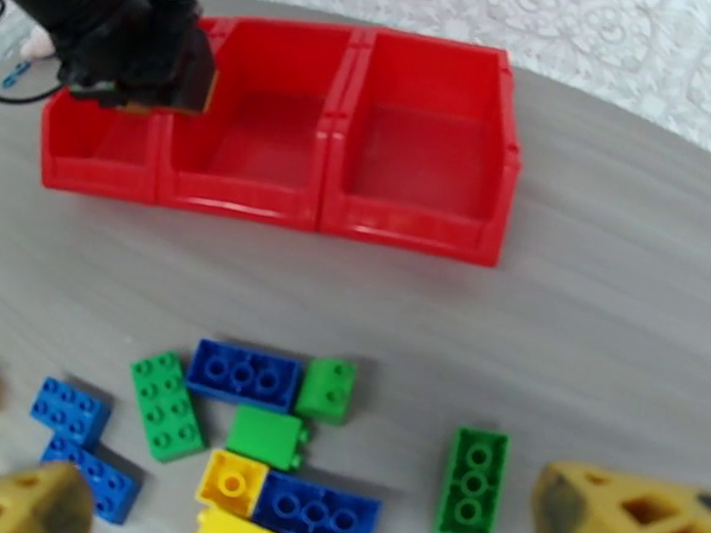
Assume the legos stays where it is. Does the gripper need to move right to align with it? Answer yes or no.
No
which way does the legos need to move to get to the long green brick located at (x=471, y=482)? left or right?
Right
